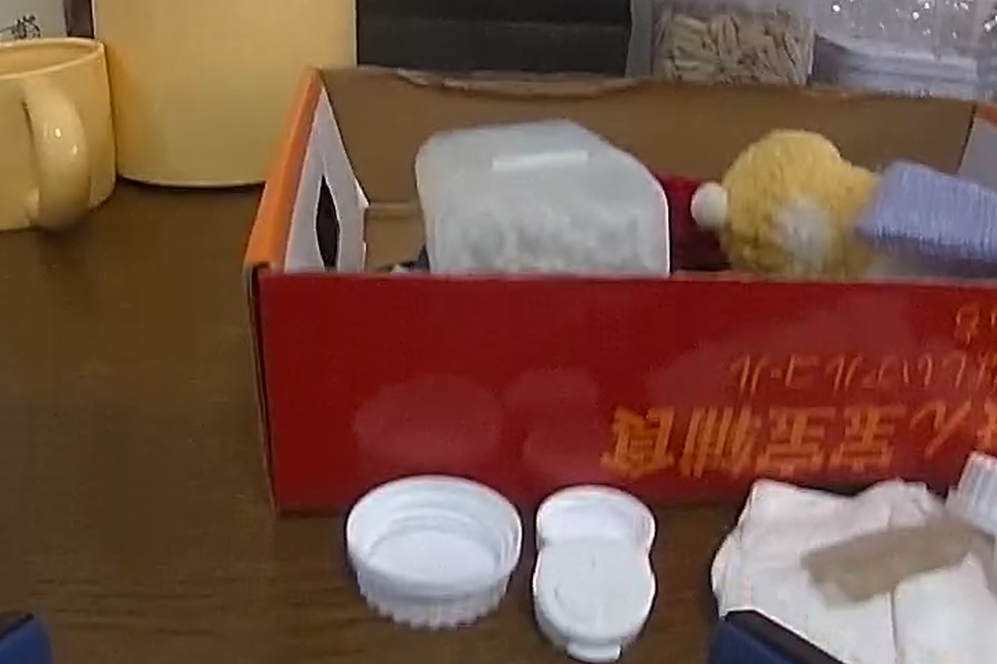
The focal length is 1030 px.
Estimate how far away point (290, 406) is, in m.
0.25
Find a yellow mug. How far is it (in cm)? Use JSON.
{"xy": [17, 135], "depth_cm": 44.0}
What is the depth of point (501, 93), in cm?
43.8
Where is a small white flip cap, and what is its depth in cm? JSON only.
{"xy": [593, 570], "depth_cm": 23.2}
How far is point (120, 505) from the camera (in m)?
0.28
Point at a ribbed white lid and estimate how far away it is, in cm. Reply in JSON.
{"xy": [434, 552], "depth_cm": 23.6}
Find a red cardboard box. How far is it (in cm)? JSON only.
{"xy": [735, 398], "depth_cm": 25.2}
